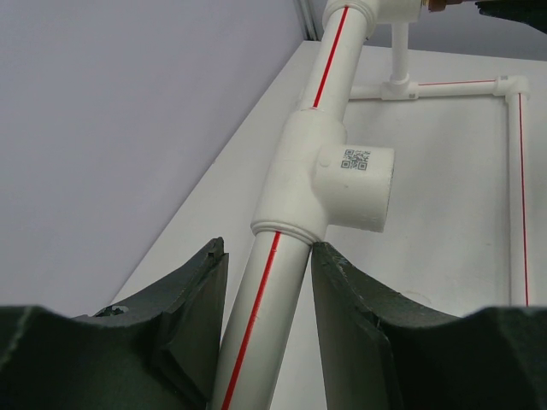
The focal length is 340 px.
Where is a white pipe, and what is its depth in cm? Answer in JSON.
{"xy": [262, 312], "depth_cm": 11.6}
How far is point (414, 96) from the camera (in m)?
0.529
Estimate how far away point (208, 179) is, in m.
0.612
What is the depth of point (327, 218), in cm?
13.1
